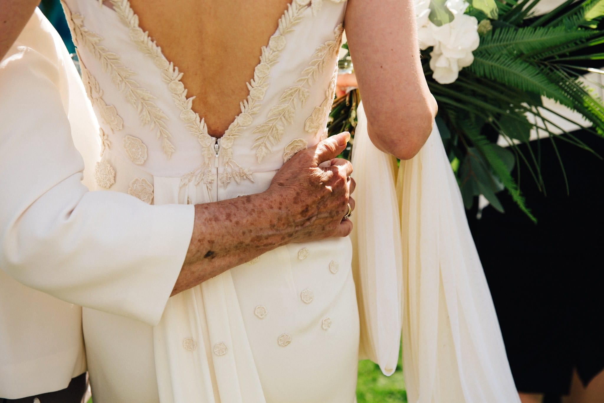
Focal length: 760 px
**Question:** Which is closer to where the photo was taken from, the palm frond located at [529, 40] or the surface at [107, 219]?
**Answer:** surface at [107, 219]

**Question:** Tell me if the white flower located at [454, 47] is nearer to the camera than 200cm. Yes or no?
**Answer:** Yes

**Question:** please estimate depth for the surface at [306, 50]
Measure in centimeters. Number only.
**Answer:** 87.5

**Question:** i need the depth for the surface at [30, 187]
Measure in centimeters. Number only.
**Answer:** 80.9

